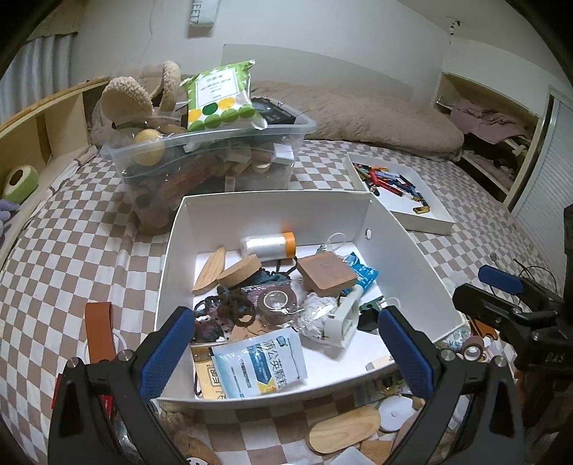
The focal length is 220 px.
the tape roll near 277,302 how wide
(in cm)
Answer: The tape roll near 277,302: about 4.8 cm.
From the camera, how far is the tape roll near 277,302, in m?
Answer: Estimated at 0.262 m.
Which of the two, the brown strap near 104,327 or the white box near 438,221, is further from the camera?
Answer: The white box, I'd say.
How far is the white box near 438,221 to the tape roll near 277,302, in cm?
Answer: It's about 48.1 cm.
